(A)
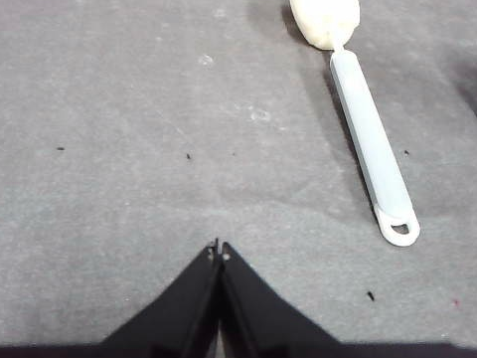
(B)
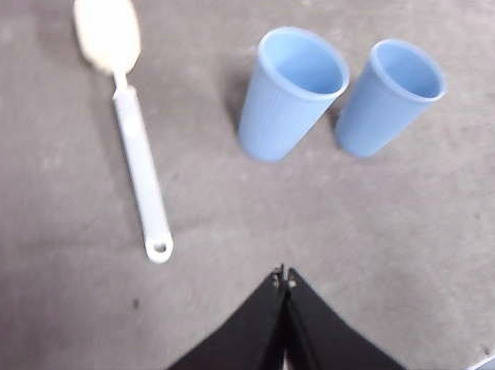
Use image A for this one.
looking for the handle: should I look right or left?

right

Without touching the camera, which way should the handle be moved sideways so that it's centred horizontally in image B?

right

